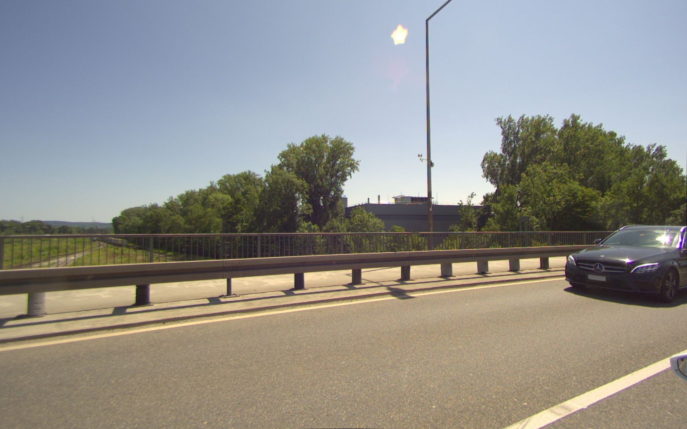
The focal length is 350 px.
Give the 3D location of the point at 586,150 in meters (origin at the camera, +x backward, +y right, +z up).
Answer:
(-72.15, 49.17, 13.05)

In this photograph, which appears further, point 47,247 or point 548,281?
point 548,281

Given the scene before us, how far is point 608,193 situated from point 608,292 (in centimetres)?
5484

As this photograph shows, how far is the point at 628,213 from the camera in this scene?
50744 mm

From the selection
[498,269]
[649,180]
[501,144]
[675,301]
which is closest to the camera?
[675,301]

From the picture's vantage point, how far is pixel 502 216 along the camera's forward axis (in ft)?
170

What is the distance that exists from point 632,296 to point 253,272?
291 inches

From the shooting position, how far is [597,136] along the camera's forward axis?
67471 mm

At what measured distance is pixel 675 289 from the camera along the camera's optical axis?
23.1ft

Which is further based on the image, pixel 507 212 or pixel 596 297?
pixel 507 212

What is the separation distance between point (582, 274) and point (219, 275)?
7.76 m

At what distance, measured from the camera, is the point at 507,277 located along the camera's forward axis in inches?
342

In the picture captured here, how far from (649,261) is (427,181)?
6.70 metres

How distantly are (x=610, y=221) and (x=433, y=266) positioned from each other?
174 feet

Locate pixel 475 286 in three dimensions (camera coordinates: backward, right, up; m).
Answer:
(-7.76, 2.84, -1.47)

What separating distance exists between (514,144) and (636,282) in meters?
80.4

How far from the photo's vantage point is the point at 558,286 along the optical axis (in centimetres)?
794

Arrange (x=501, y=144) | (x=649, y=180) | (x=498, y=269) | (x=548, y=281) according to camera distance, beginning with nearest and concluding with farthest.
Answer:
(x=548, y=281) < (x=498, y=269) < (x=649, y=180) < (x=501, y=144)

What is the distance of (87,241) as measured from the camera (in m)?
7.31

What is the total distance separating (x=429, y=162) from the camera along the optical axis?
1265 cm

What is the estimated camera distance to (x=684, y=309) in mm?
6045

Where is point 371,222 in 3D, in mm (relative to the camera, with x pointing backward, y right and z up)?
(-63463, 4546, -965)

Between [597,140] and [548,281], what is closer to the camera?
[548,281]
